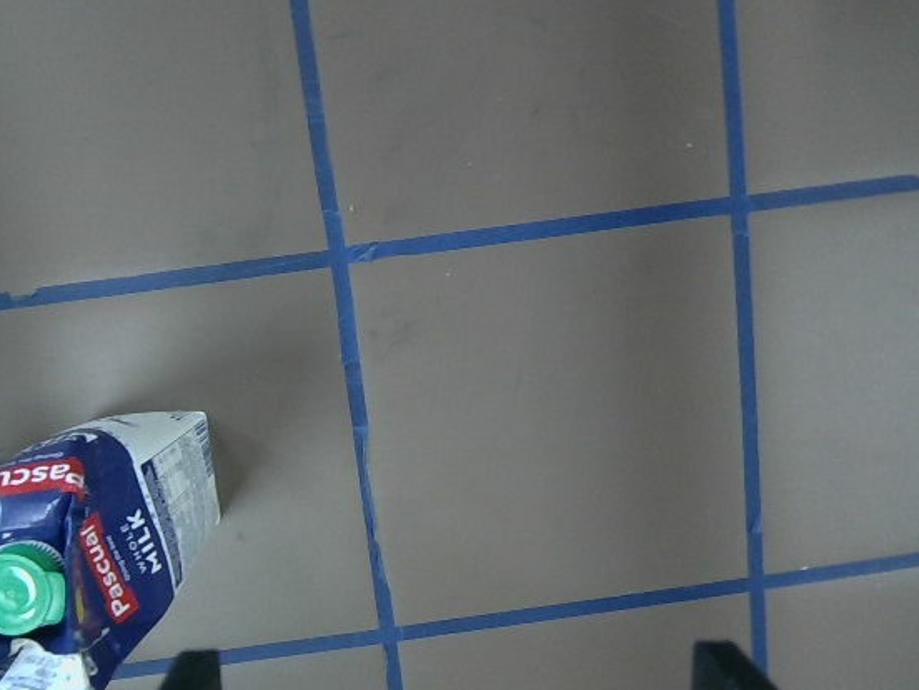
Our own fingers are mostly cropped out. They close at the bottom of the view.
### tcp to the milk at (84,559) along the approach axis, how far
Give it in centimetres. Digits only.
13.4

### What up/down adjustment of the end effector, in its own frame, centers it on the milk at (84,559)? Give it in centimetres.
2.5 down

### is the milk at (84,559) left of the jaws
Yes

